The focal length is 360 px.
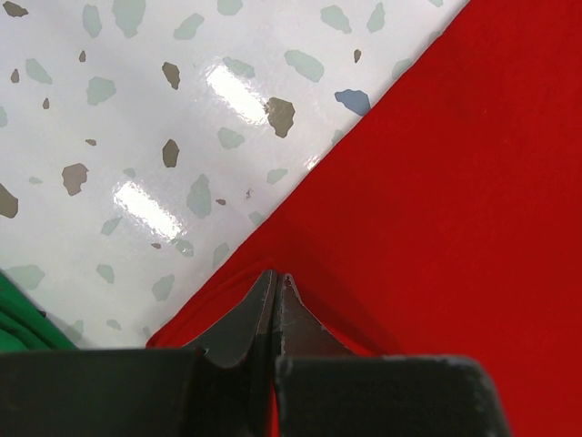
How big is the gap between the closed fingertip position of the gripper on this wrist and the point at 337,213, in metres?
0.06

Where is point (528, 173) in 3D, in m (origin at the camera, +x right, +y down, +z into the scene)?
(0.125, -0.026, 0.189)

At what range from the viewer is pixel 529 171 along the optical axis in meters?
0.19

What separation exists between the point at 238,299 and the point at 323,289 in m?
0.05

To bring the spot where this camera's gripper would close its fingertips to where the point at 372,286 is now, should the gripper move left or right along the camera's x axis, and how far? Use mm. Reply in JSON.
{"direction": "right", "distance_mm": 50}

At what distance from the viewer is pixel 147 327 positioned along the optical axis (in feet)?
0.64

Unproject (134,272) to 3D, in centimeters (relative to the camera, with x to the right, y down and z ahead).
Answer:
(-8.8, 2.7, 19.0)

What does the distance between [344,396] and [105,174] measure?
0.18 m

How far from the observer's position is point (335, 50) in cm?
17.4

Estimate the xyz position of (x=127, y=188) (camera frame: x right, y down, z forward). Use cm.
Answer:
(-8.7, -1.7, 18.1)

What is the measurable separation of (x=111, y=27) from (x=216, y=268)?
0.419 feet

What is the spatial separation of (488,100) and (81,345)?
0.26 metres

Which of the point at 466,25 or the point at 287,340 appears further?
the point at 466,25

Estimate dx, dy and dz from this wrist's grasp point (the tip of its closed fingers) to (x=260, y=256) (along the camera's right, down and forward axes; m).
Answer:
(-0.011, -0.006, 0.041)

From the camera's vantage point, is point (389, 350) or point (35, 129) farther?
point (389, 350)

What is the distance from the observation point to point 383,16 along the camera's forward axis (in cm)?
17.3

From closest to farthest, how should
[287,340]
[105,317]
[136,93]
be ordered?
[287,340], [136,93], [105,317]

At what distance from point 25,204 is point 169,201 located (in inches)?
2.86

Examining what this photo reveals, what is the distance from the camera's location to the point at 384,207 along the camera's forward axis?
188mm

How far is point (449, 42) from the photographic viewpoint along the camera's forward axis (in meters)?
0.17

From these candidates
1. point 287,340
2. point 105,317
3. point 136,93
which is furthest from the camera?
point 105,317

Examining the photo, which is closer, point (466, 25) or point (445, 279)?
point (466, 25)

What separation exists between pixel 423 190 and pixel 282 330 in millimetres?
132

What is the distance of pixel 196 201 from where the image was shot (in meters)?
0.18

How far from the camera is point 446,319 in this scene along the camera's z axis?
0.20m

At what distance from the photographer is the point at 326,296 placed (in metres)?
0.20

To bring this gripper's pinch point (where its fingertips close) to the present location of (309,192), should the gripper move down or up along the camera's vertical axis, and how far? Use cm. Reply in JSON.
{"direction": "up", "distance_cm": 3.9}
